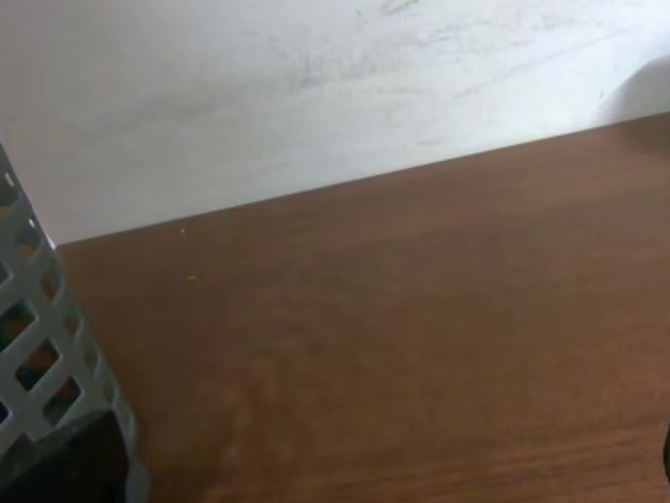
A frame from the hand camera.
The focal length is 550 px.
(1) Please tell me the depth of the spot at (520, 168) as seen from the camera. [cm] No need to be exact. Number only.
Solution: 54
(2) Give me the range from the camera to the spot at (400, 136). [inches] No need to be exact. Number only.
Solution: 24
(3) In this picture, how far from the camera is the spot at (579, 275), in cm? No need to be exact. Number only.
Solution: 37
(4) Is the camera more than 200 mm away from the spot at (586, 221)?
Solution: yes
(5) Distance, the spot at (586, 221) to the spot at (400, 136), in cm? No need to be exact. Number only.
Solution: 25
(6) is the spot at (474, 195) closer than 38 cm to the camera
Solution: no
